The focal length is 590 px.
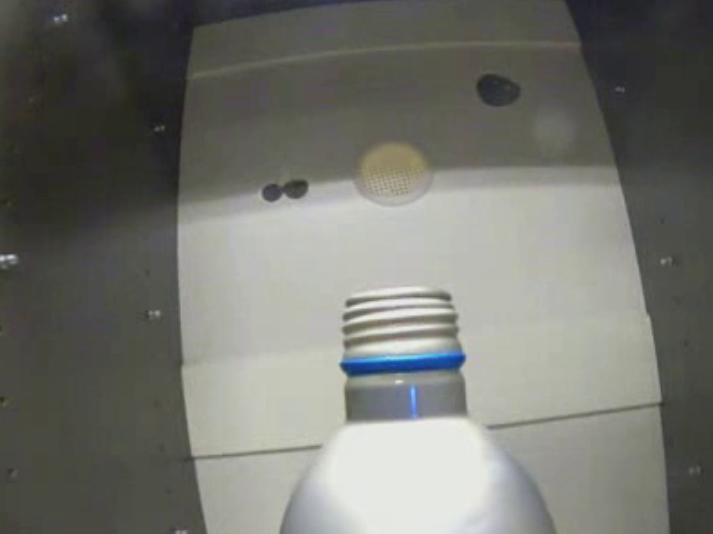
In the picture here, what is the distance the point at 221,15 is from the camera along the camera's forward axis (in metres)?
0.472

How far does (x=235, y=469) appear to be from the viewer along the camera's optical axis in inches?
13.93

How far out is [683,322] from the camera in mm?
309

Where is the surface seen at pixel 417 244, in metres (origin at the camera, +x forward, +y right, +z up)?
(0.394, 0.041, 0.018)

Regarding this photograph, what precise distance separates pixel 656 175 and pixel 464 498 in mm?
321

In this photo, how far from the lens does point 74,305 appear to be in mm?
267

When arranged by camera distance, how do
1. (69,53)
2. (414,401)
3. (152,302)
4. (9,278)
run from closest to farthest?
(414,401) → (9,278) → (69,53) → (152,302)

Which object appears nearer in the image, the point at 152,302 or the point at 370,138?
the point at 152,302

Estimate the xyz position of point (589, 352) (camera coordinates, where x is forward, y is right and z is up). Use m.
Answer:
(0.357, 0.154, -0.061)

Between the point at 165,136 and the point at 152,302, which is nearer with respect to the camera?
the point at 152,302

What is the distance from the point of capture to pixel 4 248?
215 mm

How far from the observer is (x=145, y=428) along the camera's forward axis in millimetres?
312

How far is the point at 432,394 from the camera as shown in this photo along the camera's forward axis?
0.107m

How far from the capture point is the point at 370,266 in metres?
0.390

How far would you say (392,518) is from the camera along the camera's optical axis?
89mm

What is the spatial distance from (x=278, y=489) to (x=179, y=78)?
14.62 inches

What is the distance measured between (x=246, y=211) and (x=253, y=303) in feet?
0.256

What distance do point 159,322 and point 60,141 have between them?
0.152 m

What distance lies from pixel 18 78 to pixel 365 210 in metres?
0.253

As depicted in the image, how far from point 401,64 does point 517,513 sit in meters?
0.434

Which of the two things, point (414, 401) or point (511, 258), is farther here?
point (511, 258)

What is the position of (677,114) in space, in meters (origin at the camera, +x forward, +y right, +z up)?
(0.299, 0.184, 0.115)

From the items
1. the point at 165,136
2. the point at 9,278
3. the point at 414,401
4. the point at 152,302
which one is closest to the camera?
the point at 414,401
